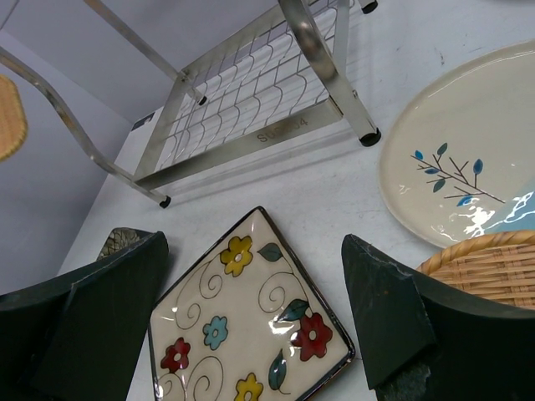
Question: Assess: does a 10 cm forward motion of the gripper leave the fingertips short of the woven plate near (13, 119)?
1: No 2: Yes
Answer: 2

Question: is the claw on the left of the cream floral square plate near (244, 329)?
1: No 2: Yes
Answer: 1

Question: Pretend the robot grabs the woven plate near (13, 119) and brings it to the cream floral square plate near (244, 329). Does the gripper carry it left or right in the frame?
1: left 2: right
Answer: 2

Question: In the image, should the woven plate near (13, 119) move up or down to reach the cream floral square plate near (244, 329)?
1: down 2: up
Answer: 1

